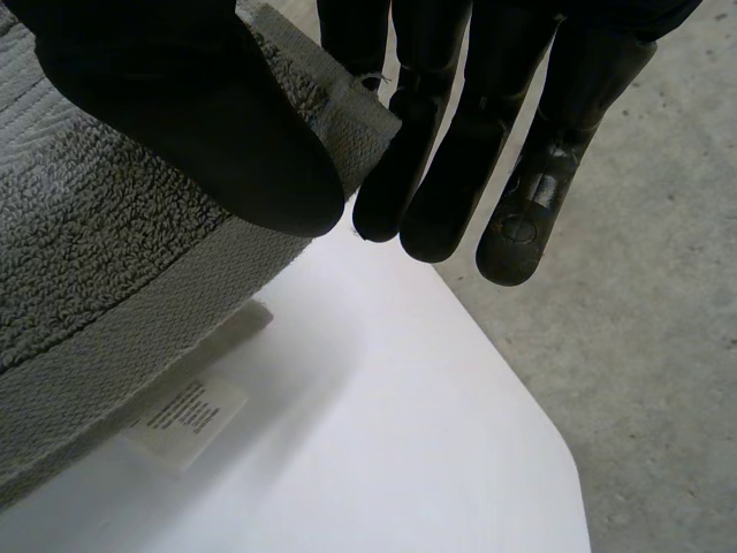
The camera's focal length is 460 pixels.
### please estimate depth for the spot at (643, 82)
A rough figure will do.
roughly 0.48m

